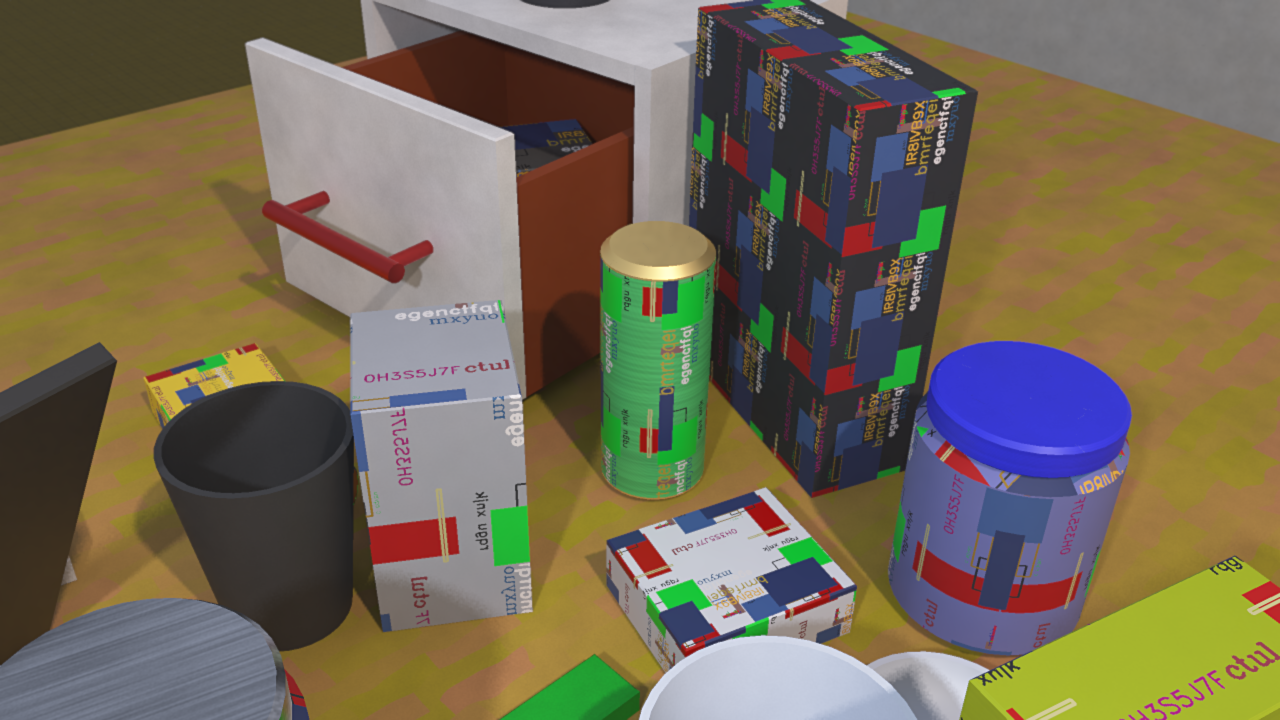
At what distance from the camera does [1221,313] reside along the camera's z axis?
754 millimetres

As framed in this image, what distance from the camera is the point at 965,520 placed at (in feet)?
1.552

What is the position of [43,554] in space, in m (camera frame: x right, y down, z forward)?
(-0.215, 0.070, 0.425)

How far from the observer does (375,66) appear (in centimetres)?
72.3

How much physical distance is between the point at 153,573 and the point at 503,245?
22.5cm

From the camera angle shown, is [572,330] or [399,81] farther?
[399,81]

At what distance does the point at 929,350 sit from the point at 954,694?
0.170 m

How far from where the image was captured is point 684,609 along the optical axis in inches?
19.26

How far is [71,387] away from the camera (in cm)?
34.0

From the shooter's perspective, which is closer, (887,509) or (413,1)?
(887,509)

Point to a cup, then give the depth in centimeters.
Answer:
(276, 530), 45.9 centimeters

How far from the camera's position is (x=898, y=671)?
1.582 ft

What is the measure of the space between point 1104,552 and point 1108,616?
294mm

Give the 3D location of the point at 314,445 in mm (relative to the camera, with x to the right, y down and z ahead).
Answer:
(-143, 37, 515)

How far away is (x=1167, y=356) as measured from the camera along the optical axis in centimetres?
71.1

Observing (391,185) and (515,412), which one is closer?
(515,412)

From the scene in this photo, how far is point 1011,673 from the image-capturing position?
277mm

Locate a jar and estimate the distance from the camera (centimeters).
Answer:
(1008, 495), 45.7 centimeters

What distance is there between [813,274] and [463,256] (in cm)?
18.3
